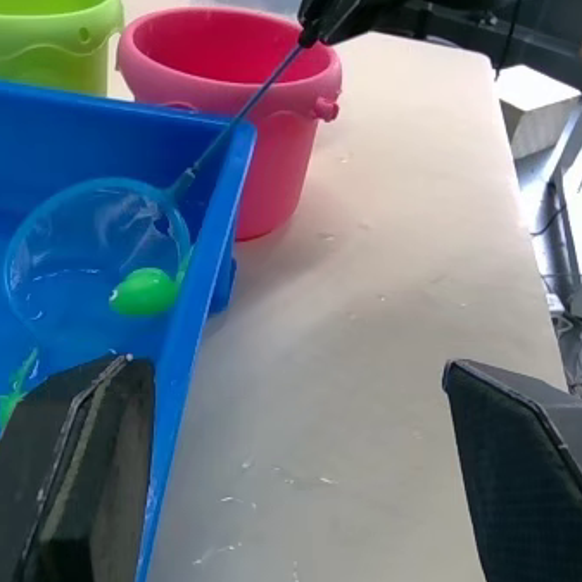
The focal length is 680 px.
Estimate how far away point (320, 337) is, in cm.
29.4
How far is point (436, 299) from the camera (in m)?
0.333
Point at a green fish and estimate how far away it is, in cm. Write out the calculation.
Location: (142, 291)
Opposite edges: (147, 267), (161, 314)
Span in pixels = sqrt((161 - 147)**2 + (314 - 267)**2) = 49 px
True span ~ 1.8 cm
Distance = focal length * true span / span in pixels = 680 * 1.8 / 49 = 25.0 cm
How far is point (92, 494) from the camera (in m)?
0.061
